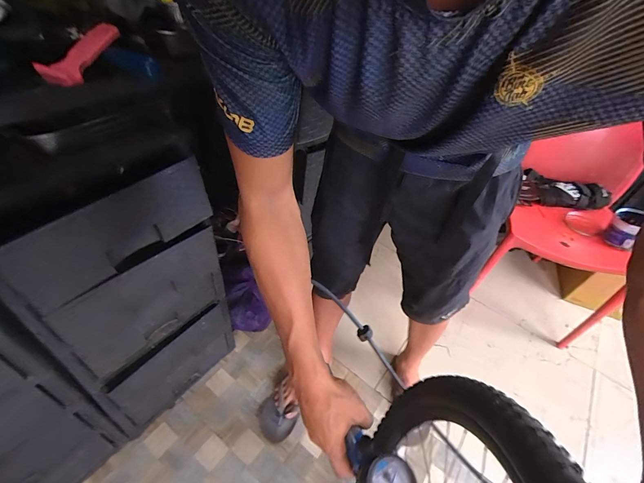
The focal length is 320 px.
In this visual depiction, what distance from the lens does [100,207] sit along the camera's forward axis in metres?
0.45

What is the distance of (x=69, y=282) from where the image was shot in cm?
46.0

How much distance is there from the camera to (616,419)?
3.407 ft

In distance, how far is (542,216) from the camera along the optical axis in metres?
1.07

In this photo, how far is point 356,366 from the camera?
3.442 ft

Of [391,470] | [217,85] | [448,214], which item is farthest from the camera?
[448,214]

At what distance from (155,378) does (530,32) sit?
0.94 metres

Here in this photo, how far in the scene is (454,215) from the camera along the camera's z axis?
1.843 ft

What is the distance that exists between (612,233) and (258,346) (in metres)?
1.18

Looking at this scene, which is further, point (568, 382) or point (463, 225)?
point (568, 382)

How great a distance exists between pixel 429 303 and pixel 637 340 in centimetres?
41.4

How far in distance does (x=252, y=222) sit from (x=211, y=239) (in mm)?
335

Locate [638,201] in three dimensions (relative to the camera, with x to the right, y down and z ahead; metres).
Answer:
(1.247, -0.159, 1.244)

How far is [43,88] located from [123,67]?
4.49 inches

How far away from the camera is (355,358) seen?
106.0cm

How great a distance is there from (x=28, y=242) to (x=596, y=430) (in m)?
1.53

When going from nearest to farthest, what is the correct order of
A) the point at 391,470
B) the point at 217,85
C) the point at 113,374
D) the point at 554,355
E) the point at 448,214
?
the point at 217,85 → the point at 391,470 → the point at 448,214 → the point at 113,374 → the point at 554,355

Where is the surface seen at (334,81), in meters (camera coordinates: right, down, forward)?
(0.010, -0.140, 0.275)

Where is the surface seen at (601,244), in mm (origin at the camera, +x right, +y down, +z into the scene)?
(876, 8, 989)

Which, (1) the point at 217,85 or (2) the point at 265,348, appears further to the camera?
(2) the point at 265,348

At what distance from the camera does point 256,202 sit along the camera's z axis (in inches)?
14.44

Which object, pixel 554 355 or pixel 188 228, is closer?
pixel 188 228

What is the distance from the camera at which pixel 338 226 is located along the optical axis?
0.65 metres
